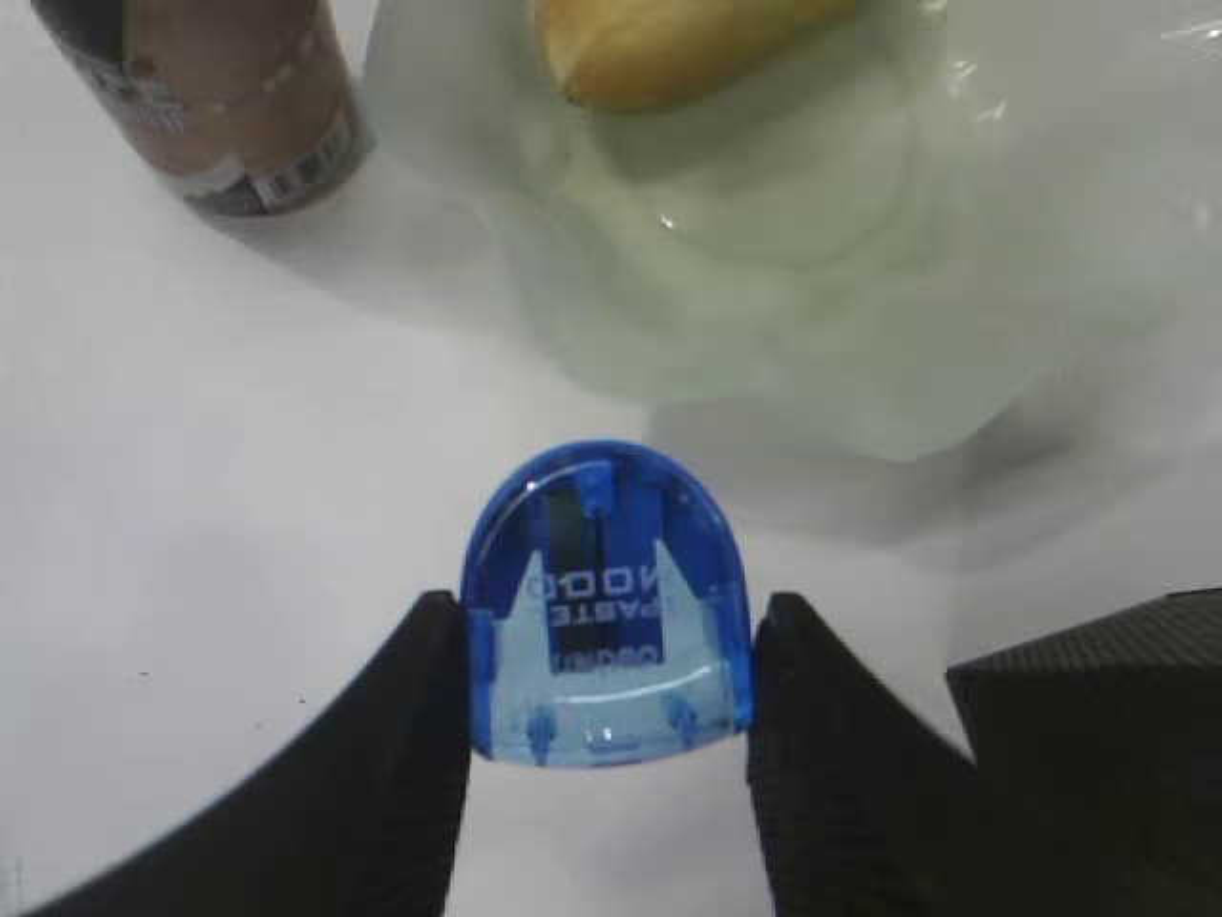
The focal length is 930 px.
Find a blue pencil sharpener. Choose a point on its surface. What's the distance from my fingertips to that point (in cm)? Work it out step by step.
Where the fingertips would meet: pixel (605, 618), depth ≈ 12.1 cm
Blue pencil sharpener: pixel (610, 602), depth ≈ 11.5 cm
Forward = object depth - fingertip depth = 11.5 - 12.1 = -0.6 cm
Right of the fingertips ≈ 0.1 cm
Down from the fingertips ≈ -0.3 cm
Distance = √(forward² + right² + down²) = √((-0.6)² + 0.1² + (-0.3)²) = 0.7 cm
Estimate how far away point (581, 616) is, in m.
0.114
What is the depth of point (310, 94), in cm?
22.0
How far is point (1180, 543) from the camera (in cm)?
26.0
